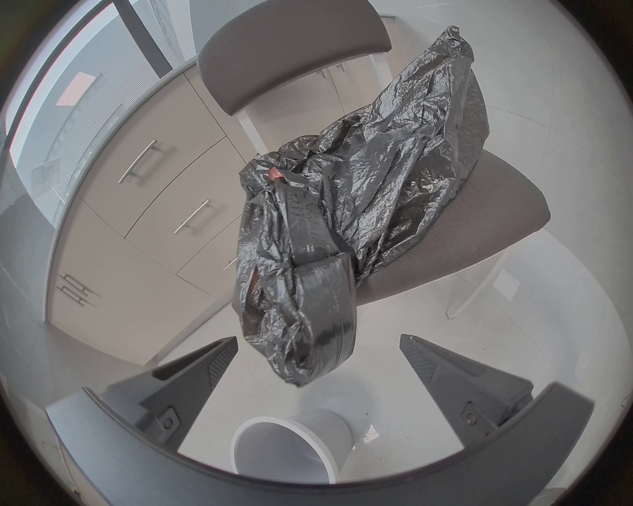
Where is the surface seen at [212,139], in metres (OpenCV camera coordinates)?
(-0.280, -0.308, 0.360)

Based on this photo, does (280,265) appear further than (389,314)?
No

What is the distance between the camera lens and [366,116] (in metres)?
0.179

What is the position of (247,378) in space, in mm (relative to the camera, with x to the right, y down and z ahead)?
(-264, 473, 535)

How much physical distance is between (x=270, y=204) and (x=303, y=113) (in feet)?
1.662

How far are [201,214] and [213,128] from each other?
0.255 meters

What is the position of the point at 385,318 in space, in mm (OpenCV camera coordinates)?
(217, 203, 496)

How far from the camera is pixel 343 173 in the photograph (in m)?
0.203

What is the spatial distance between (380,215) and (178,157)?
52.6 cm

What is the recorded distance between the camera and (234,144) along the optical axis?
0.399m

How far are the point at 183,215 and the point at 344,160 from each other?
0.488 meters

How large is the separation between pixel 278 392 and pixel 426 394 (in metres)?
0.458

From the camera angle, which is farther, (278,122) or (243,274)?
(278,122)

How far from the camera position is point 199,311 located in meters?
0.656

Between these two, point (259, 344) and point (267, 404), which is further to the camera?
point (267, 404)

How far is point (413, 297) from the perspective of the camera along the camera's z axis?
49.5 cm

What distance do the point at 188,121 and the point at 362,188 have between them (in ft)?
1.621

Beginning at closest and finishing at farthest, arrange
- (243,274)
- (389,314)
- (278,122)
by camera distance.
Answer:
(243,274) → (278,122) → (389,314)

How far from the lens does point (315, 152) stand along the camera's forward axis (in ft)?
0.857

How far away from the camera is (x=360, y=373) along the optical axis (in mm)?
431

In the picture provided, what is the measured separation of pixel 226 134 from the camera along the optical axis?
371 mm

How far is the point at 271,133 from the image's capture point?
1.411 ft

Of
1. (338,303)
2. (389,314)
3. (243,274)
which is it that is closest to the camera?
(338,303)
